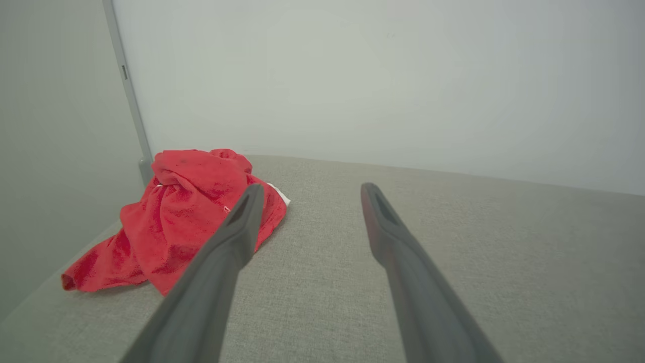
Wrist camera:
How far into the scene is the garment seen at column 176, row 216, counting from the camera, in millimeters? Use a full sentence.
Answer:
The garment seen at column 176, row 216 lies at roughly 249 millimeters from the camera.
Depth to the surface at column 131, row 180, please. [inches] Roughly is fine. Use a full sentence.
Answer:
Along the camera's viewing axis, the surface at column 131, row 180 is 29 inches out.
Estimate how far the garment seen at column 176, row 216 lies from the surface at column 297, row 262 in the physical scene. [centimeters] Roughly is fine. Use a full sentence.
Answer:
The straight-line distance between the surface at column 297, row 262 and the garment seen at column 176, row 216 is 13 centimeters.
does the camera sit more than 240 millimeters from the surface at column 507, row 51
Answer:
Yes.
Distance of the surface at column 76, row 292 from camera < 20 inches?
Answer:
Yes.
